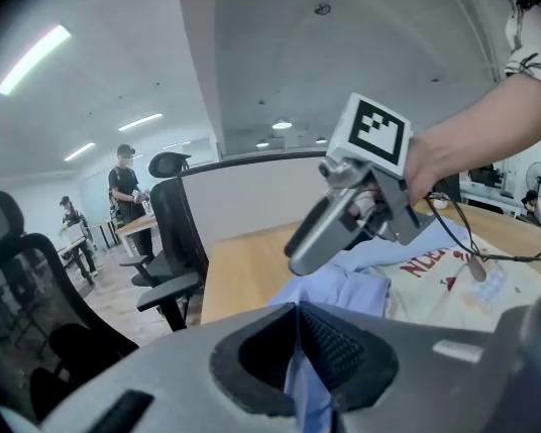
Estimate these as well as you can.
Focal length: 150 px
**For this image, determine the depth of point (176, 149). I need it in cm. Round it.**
409

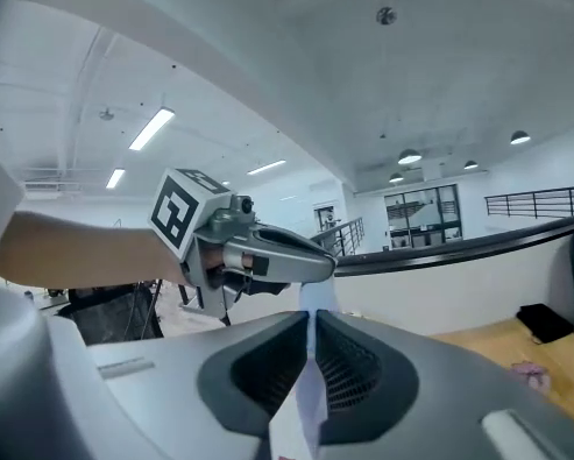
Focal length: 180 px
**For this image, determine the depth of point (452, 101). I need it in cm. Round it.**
228

